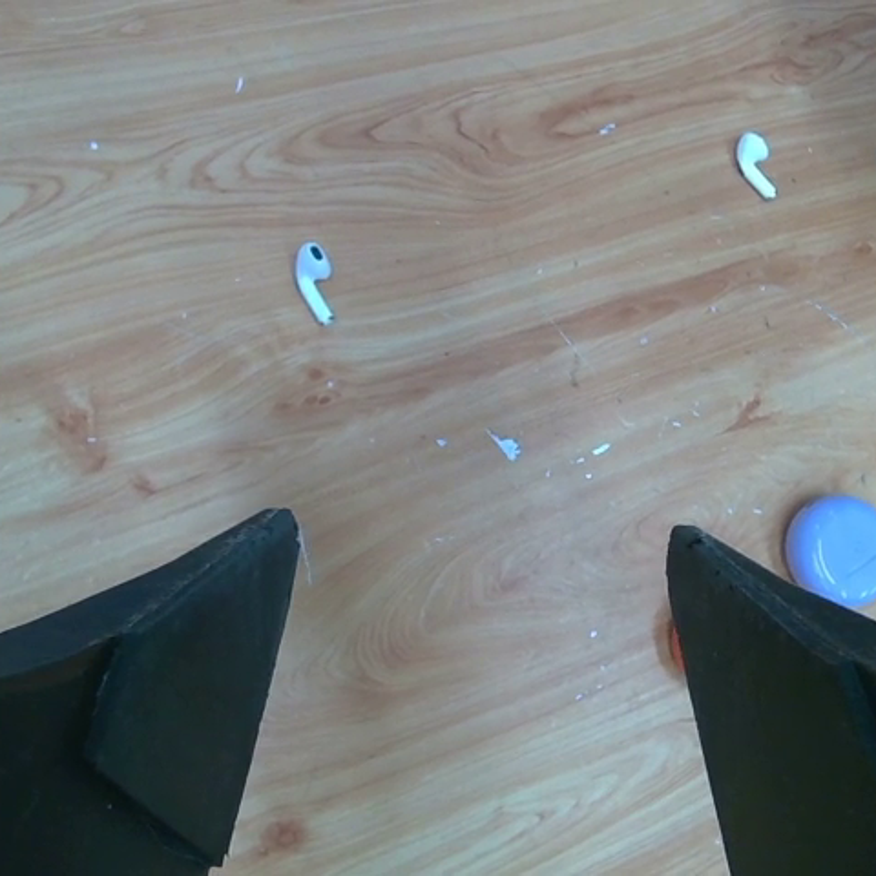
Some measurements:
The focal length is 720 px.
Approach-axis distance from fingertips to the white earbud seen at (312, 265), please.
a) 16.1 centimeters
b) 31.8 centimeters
a) 16.1 centimeters
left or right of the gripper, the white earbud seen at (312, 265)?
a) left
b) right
a) left
